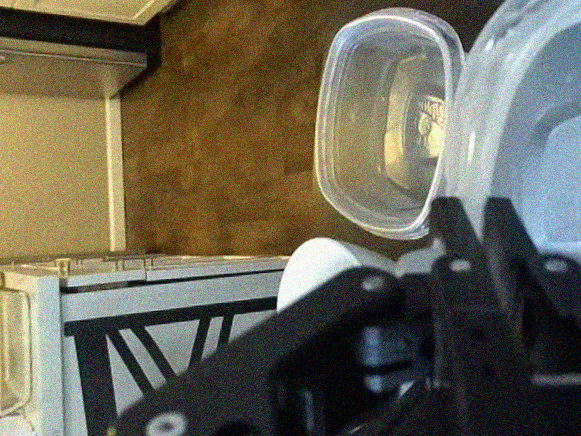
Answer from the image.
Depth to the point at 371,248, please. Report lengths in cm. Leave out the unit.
58.4
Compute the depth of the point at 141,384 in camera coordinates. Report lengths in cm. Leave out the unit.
115.6
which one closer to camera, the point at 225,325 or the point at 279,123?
point at 225,325
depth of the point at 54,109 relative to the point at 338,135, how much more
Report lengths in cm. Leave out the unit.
296.5
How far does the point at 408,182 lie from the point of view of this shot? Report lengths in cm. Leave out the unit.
53.6
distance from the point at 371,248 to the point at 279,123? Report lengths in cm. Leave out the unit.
168.8
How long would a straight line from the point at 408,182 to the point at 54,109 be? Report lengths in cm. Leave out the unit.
332.2
